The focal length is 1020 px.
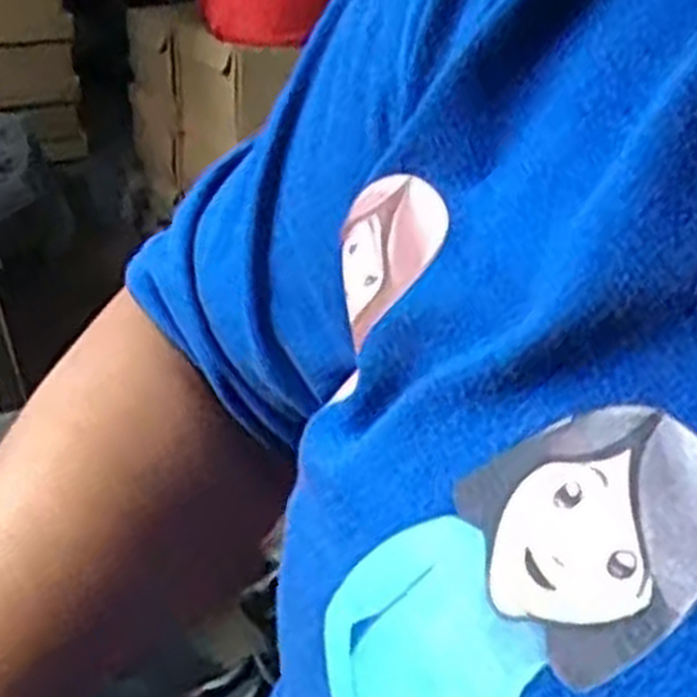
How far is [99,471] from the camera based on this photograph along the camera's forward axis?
31.0 cm

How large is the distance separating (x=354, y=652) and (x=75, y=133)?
202.1 cm

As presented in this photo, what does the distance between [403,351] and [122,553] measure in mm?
137

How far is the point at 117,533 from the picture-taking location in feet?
1.006

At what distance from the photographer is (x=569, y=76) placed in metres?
0.207

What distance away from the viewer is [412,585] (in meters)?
0.184

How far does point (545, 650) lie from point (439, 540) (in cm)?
2.7

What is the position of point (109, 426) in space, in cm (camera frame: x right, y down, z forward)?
(-7.5, 2.4, 32.0)

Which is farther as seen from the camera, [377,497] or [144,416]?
[144,416]

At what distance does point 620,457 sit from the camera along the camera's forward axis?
178mm

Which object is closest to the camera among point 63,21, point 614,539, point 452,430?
point 614,539

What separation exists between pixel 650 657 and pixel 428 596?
39 millimetres

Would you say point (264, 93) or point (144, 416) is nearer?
point (144, 416)

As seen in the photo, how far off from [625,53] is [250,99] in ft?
3.055

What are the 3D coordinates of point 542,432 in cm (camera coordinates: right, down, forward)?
(3.5, 1.5, 18.7)

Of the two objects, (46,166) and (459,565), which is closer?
(459,565)

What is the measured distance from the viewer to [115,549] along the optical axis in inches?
12.00

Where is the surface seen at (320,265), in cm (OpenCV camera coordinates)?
(-0.8, -2.3, 28.3)

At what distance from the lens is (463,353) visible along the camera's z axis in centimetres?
20.2

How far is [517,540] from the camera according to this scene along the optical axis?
0.177 metres

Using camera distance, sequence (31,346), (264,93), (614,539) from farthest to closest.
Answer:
(31,346), (264,93), (614,539)

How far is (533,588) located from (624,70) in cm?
10.0

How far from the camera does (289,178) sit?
0.287m
